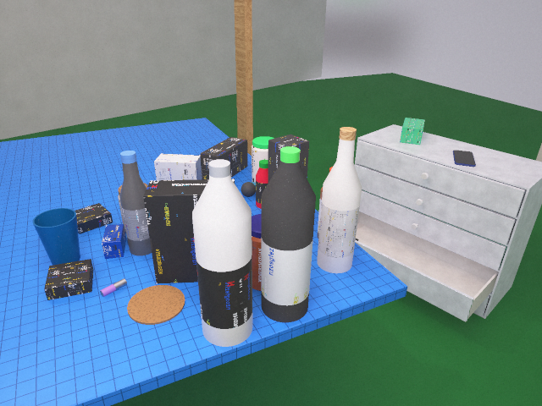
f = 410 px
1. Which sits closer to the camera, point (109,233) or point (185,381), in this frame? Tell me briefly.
It's point (109,233).
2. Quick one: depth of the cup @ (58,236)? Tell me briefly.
Roughly 82.4 centimeters.
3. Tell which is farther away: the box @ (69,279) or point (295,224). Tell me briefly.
The box @ (69,279), I'd say.
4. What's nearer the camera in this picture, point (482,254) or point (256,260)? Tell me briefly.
Point (256,260), it seems.
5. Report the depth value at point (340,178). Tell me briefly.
77.3 centimeters, roughly.
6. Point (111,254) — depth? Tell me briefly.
89.2 centimeters from the camera.
